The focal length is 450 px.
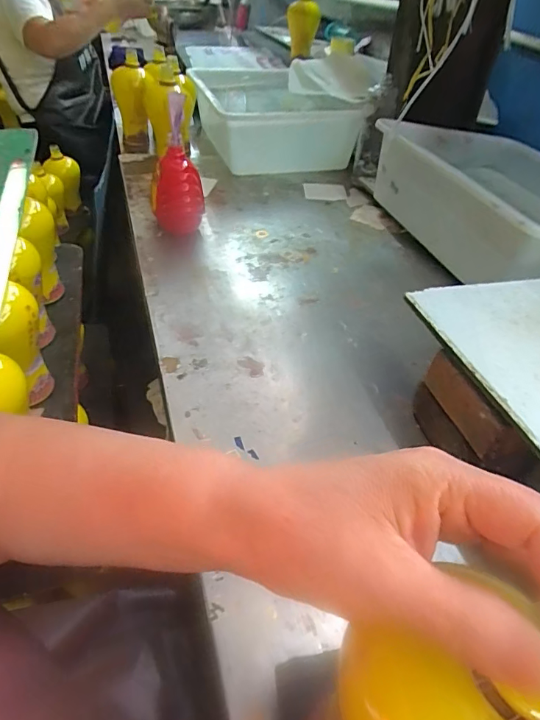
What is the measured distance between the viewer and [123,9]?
1129 millimetres

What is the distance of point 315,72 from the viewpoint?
3.915 ft

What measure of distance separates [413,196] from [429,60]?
0.256 meters

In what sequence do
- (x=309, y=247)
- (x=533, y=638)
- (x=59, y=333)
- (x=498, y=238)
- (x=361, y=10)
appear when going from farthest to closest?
(x=361, y=10) > (x=309, y=247) > (x=59, y=333) > (x=498, y=238) > (x=533, y=638)

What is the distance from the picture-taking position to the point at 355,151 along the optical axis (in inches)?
44.23

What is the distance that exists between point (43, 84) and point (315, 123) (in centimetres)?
85.2

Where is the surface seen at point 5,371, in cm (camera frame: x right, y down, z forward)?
(-28.0, 1.2, 47.3)

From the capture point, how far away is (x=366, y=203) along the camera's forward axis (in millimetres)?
1057

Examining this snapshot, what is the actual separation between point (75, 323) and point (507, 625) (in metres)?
0.783

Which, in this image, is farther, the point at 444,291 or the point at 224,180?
the point at 224,180

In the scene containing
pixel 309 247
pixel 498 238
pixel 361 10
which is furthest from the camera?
pixel 361 10

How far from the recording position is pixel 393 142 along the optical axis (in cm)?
88.1

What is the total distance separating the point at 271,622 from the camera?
1.261 feet

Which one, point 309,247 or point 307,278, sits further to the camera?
point 309,247

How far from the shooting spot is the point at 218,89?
4.317 ft

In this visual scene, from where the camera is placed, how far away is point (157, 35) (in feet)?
5.903

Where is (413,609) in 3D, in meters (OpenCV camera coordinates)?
(0.048, 0.084, 0.150)

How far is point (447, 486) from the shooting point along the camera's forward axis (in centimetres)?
16.1

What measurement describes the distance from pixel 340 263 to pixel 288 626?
63.7 centimetres

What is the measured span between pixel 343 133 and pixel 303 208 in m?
0.247

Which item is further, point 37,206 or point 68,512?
point 37,206

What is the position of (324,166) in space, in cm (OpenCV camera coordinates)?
(14.5, -51.2, 118.7)

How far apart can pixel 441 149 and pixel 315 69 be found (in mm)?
462
